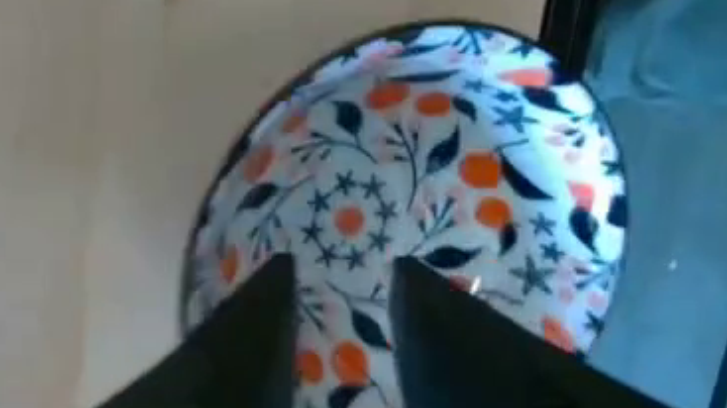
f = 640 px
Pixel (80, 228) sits 17.0 cm from the camera.
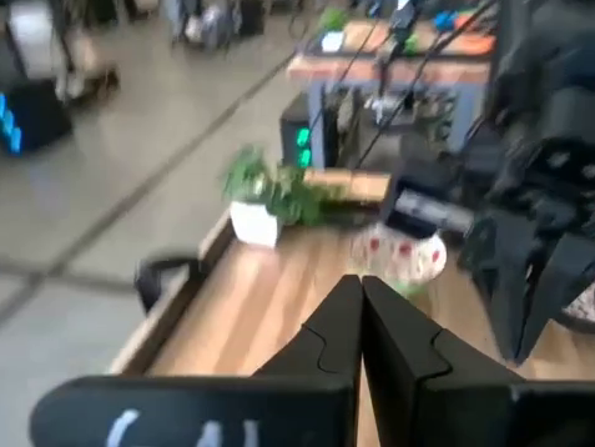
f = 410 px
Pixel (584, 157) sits 20.0 cm from the camera.
